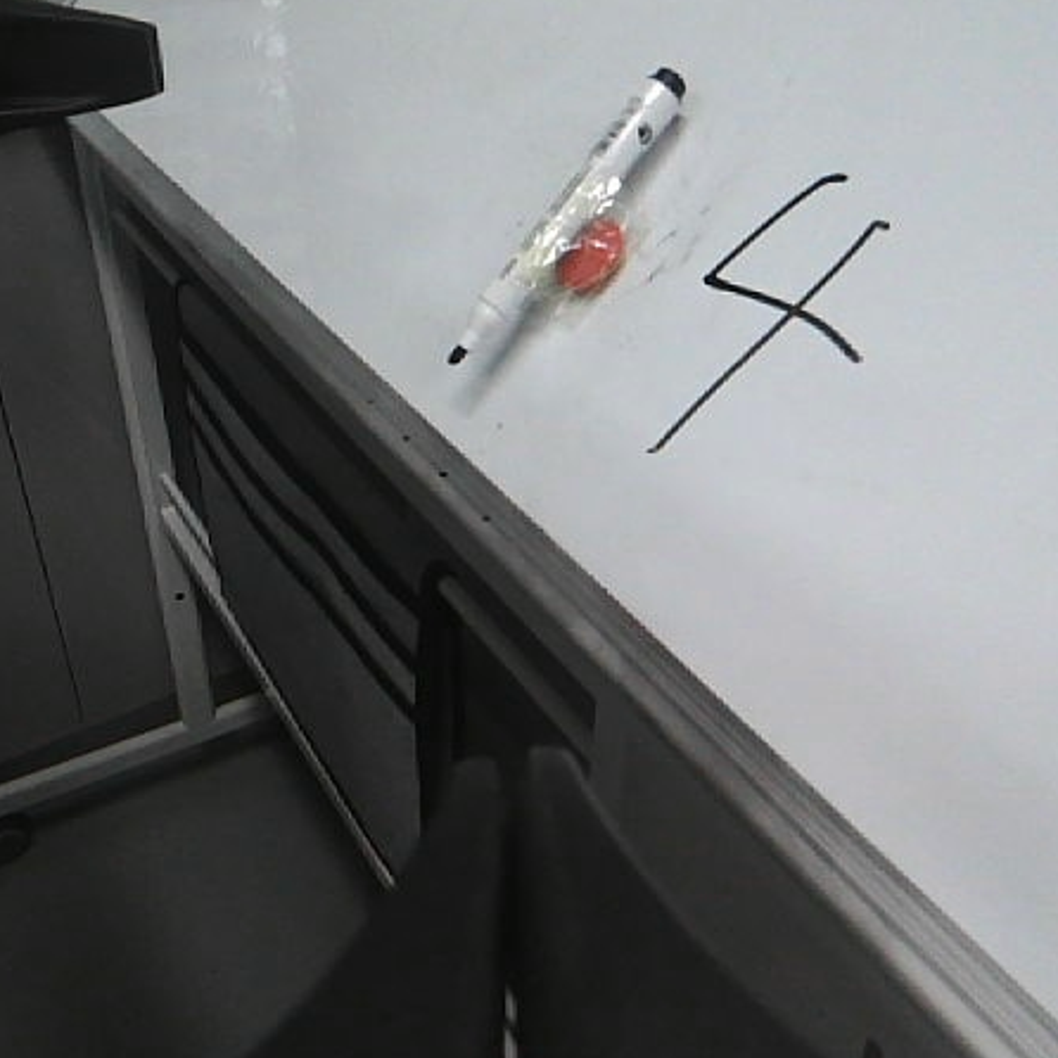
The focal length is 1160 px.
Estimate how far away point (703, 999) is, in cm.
7.1
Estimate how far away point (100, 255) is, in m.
1.026
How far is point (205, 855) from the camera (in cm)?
134.0
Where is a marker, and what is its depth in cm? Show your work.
Location: (501, 304)
Opposite edges: (461, 362), (677, 73)
Apparent size = √((677 - 461)² + (362 - 73)²) = 361 px
Actual size ≈ 12.7 cm
Distance = focal length · actual size / apparent size = 1160 · 12.7 / 361 = 40.8 cm
